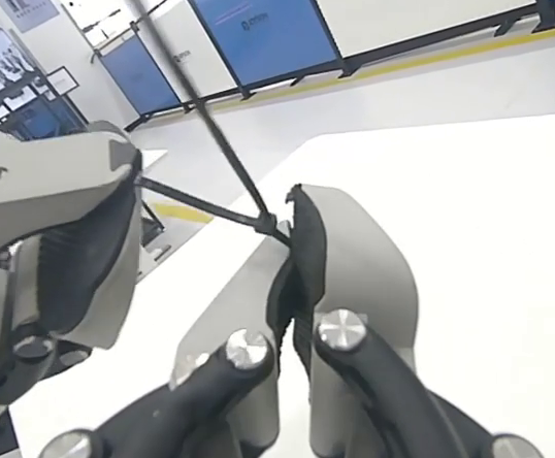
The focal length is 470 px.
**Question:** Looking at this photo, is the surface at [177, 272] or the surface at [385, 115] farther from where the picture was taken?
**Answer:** surface at [385, 115]

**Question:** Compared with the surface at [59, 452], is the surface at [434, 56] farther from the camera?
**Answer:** yes

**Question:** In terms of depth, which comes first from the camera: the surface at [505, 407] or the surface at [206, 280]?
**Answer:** surface at [505, 407]

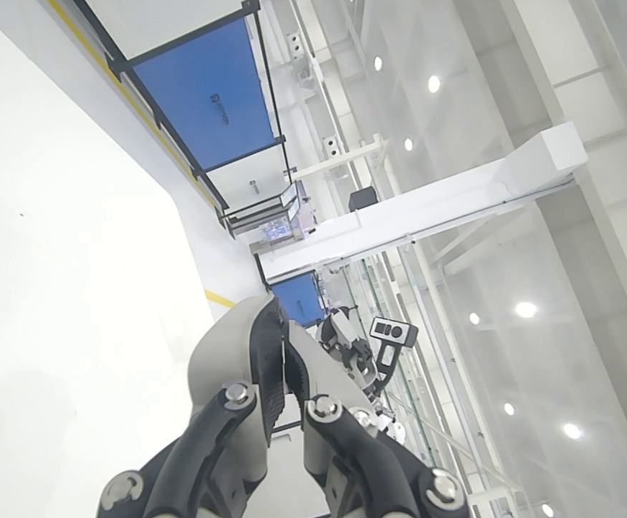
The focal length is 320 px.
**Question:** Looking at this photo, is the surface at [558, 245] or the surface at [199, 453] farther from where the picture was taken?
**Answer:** surface at [558, 245]

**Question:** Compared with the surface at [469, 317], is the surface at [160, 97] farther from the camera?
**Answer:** no

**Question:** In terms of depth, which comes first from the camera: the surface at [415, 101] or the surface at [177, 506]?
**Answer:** surface at [177, 506]

